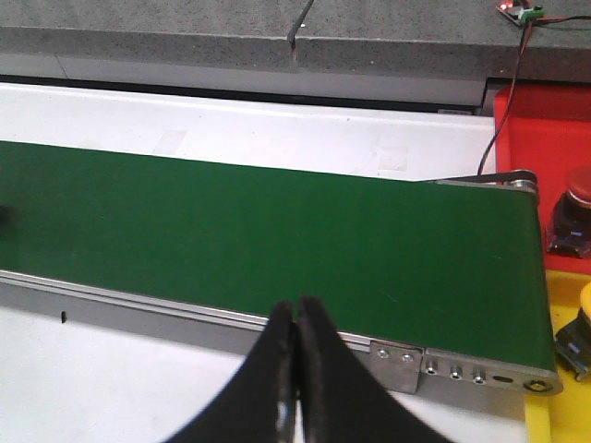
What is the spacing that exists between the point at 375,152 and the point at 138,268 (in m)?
0.294

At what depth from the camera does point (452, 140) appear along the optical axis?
519mm

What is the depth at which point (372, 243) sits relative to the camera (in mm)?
347

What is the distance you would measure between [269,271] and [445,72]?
318mm

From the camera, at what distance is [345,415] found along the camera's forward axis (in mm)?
65

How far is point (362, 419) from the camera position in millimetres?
64

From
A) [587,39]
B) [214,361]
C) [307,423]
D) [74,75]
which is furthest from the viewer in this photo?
[74,75]

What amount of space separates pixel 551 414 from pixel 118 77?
2.101ft

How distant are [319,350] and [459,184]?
1.061 ft

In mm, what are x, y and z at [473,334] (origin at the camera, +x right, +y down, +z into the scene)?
(114, 78, 290)

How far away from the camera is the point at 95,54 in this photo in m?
0.621

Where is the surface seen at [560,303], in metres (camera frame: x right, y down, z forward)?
(0.216, 0.074, 0.369)

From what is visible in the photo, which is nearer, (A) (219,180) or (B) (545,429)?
(B) (545,429)

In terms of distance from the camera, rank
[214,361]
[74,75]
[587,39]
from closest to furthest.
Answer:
[214,361] < [587,39] < [74,75]

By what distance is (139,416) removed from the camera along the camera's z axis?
13.73 inches

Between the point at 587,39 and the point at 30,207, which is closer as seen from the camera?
the point at 30,207

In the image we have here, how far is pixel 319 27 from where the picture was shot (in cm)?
53.1

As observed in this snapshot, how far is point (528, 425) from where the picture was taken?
11.36 inches

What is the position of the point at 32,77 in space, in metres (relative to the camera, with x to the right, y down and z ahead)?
(-0.402, -0.207, 0.708)

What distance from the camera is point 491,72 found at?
48.9 centimetres

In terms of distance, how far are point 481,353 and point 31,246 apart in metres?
0.355

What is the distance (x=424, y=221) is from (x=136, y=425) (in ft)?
0.882

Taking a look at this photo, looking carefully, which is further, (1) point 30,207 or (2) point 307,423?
(1) point 30,207
